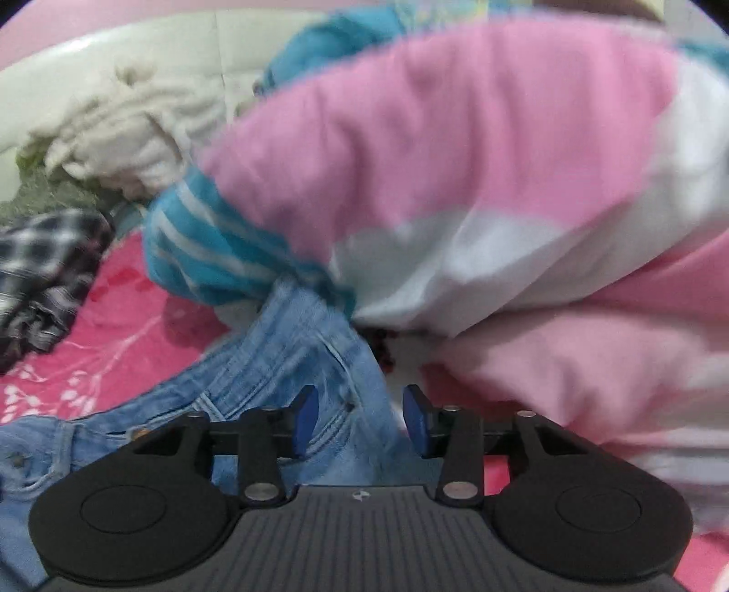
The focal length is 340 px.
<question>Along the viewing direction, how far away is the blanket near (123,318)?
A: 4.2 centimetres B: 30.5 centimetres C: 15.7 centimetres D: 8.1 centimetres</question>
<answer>B</answer>
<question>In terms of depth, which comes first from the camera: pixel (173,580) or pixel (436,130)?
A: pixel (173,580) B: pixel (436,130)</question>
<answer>A</answer>
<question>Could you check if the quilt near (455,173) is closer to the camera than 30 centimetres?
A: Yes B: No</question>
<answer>A</answer>
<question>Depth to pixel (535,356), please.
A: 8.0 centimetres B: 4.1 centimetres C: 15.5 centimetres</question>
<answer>C</answer>
